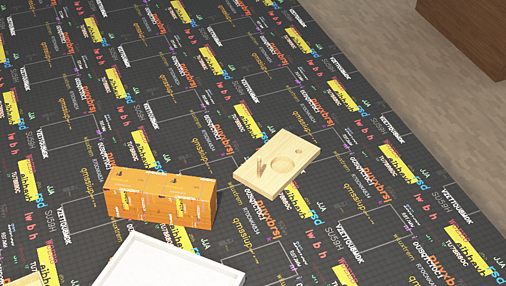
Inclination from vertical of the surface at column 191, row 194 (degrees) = 90
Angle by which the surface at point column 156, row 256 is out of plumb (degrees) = 90
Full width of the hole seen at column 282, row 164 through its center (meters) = 0.035
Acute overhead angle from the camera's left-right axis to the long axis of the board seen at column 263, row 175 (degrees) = 52
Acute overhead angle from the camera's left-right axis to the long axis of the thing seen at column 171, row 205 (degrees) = 9
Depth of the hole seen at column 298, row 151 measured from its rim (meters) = 0.008
